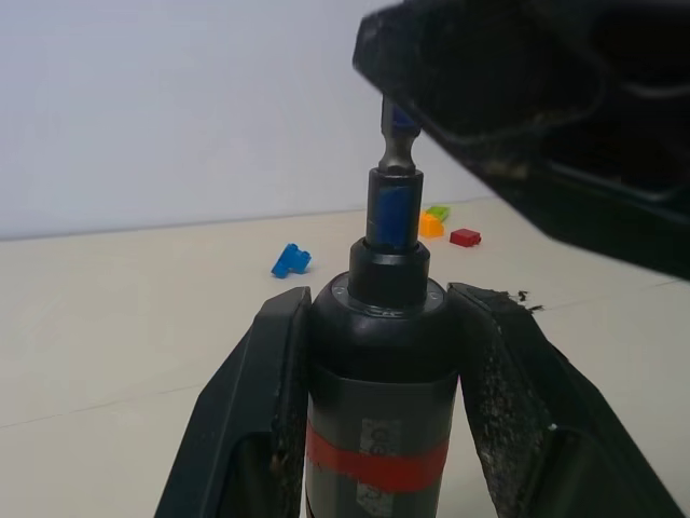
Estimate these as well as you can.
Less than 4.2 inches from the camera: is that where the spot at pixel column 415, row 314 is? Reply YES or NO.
YES.
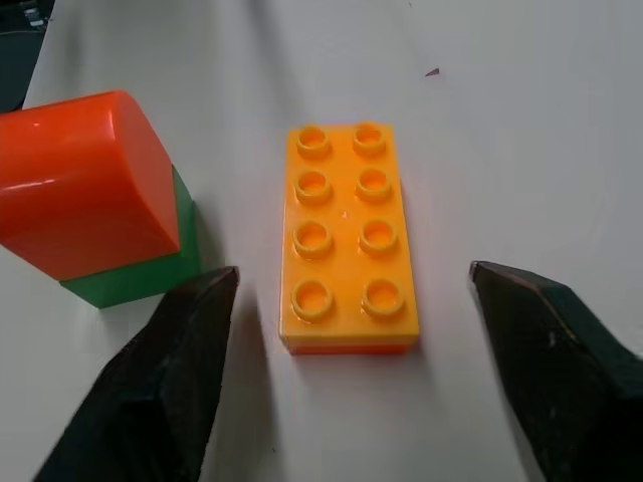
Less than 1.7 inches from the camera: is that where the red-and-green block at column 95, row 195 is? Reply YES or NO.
NO.
